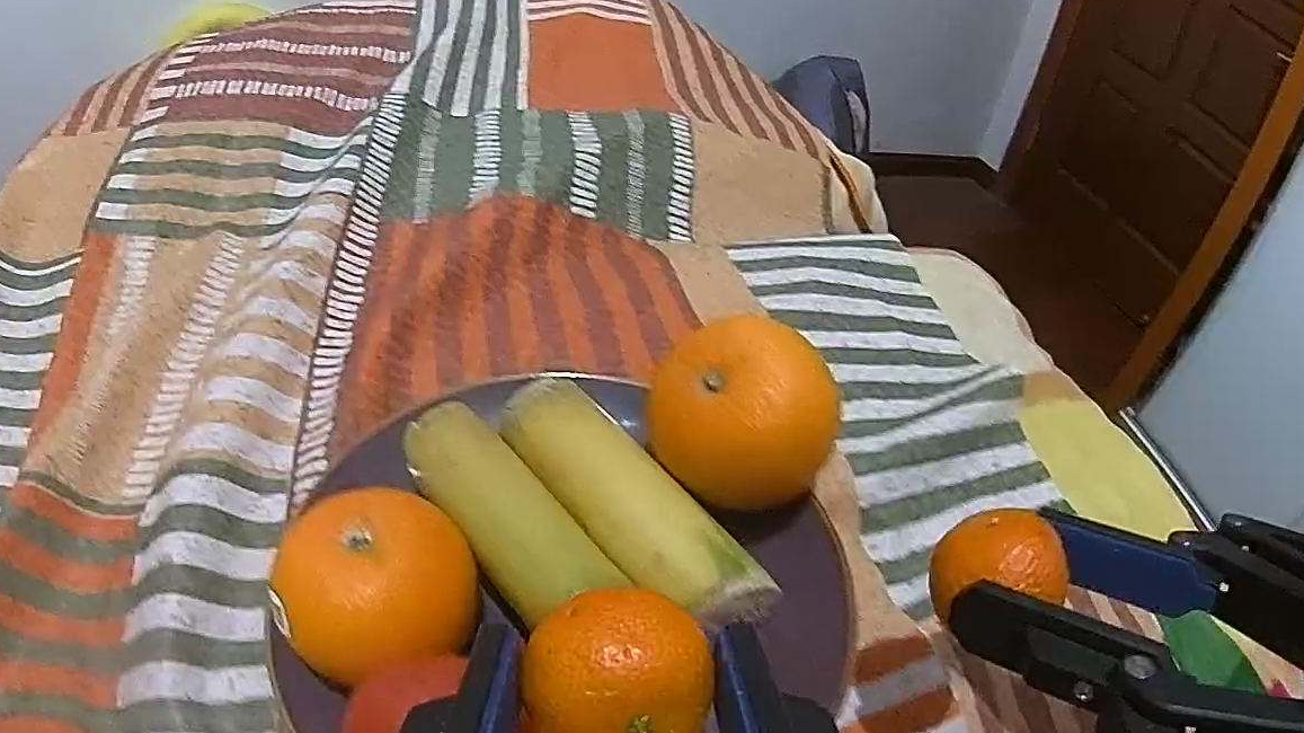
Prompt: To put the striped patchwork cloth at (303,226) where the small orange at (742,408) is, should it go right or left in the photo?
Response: Right.

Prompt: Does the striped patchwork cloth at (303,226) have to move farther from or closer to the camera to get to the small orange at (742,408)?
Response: Closer.

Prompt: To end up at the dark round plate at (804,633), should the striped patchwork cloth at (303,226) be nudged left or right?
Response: Right.

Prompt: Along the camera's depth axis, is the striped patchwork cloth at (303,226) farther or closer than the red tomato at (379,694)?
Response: Farther.

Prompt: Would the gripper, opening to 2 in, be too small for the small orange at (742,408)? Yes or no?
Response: Yes.

